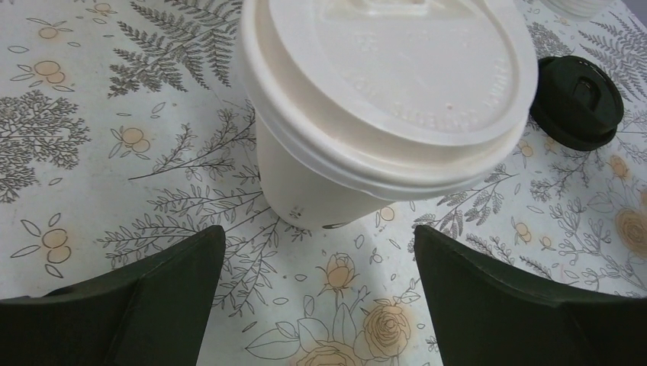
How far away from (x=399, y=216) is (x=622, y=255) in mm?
178

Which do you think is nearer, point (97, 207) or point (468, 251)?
point (468, 251)

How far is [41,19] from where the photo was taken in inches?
7.33

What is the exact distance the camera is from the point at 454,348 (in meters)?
0.10

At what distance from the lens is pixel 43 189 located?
156 millimetres

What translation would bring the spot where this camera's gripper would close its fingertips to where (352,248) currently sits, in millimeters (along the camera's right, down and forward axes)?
(18, 16, 36)

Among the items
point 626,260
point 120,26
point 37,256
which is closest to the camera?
point 37,256

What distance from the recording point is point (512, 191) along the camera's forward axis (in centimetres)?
23.1

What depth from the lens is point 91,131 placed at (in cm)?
17.1

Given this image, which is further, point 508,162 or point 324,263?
point 508,162

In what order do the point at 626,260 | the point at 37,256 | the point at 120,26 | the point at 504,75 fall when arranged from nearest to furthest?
the point at 504,75
the point at 37,256
the point at 120,26
the point at 626,260

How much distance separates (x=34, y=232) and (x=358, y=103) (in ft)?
0.54

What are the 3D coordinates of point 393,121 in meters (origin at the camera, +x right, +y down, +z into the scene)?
(0.015, -0.014, 0.073)

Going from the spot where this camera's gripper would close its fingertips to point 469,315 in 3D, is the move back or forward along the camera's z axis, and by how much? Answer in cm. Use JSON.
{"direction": "back", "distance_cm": 5.5}

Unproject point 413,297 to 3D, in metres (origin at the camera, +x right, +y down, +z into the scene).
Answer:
(0.050, 0.063, 0.184)

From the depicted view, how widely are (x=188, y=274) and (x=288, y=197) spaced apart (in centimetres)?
4.8

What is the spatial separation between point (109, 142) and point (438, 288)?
17.4cm

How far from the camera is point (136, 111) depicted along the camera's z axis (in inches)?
7.14

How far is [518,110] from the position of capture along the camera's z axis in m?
0.09

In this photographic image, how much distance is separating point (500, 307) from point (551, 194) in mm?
205

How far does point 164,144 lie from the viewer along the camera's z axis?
179 mm

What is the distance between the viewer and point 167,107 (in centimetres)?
18.7

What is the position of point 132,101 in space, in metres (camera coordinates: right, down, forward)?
(-0.108, -0.048, 0.183)

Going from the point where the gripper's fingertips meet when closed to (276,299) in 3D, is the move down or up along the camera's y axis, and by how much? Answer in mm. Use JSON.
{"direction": "down", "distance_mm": 38}

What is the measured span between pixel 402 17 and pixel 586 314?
0.252 ft

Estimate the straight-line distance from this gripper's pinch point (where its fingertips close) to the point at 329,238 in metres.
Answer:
0.04

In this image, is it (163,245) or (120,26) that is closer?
(163,245)
